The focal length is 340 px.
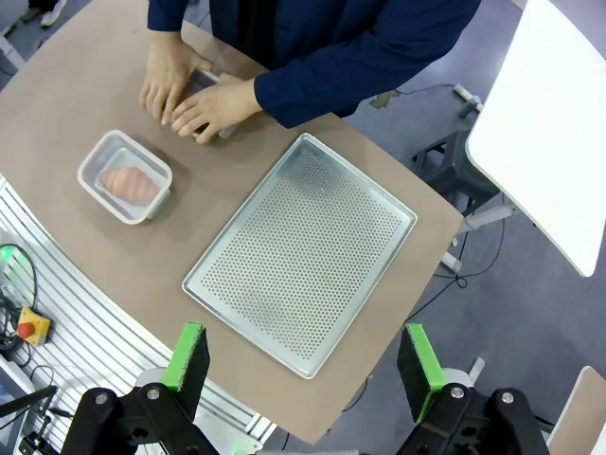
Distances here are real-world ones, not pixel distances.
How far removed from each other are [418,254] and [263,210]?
13.23 inches

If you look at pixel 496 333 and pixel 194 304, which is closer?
pixel 194 304

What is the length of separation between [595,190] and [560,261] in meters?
1.215

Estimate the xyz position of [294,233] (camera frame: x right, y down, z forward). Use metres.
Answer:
(-0.018, -0.002, 0.674)

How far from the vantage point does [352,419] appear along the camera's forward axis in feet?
4.940

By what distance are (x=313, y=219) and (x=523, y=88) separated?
2.631ft

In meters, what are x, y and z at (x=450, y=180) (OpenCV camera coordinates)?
(0.609, -0.224, 1.332)

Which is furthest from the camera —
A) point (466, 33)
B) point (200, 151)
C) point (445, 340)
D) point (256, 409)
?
point (466, 33)

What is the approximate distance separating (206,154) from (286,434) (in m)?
1.379

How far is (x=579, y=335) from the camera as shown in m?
1.736

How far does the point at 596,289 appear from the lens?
5.944 feet

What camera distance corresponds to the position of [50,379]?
26.17 inches

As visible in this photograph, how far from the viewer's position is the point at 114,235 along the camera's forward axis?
0.624 metres

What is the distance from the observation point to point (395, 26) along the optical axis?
1.399 feet

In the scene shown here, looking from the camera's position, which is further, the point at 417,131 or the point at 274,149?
the point at 417,131

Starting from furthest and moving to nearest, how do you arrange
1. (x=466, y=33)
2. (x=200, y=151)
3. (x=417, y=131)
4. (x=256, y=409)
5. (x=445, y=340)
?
(x=466, y=33)
(x=417, y=131)
(x=445, y=340)
(x=200, y=151)
(x=256, y=409)

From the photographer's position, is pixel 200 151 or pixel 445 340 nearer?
pixel 200 151

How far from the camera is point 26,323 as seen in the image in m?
0.613

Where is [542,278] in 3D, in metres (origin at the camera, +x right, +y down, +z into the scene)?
(1.460, 0.268, 1.740)

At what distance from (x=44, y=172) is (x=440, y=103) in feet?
6.456

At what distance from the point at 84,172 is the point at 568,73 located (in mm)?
1564

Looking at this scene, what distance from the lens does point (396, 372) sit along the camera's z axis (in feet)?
5.157

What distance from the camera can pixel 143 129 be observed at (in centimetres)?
66.8
